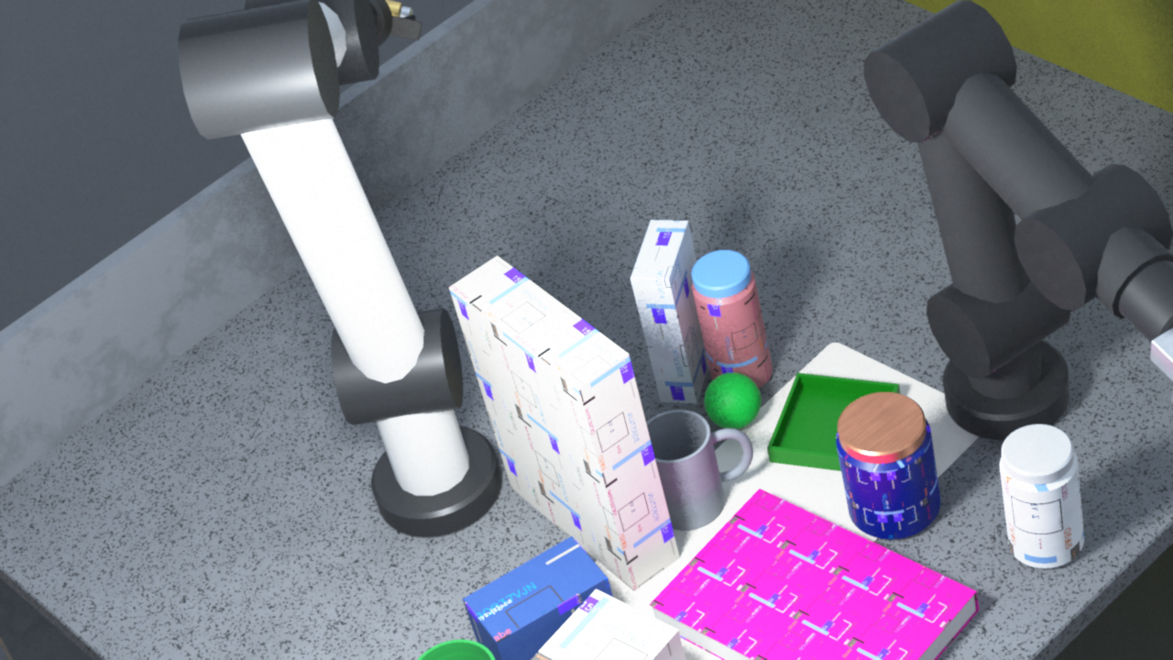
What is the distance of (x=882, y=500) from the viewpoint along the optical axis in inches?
89.84

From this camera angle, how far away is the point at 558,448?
228.8cm

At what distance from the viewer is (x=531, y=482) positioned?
2408mm

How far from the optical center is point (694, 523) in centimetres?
237.7

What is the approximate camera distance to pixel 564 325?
2.217 metres

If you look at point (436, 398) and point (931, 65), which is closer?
point (931, 65)

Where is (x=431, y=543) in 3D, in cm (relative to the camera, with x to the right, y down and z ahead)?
(-15.4, 21.1, 243.8)

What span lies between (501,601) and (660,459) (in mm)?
204

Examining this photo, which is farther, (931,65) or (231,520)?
(231,520)

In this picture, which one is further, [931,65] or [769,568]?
[769,568]

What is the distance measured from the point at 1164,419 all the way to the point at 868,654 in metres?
0.405

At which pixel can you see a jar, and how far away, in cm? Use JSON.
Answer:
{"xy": [730, 316], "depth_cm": 242.6}

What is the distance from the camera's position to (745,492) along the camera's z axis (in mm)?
2406

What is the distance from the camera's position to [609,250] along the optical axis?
8.887 ft

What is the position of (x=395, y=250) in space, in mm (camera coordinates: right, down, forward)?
(-216, -89, 2780)

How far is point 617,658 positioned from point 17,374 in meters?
0.770

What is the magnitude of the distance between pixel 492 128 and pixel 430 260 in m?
0.232

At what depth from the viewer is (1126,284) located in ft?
6.893
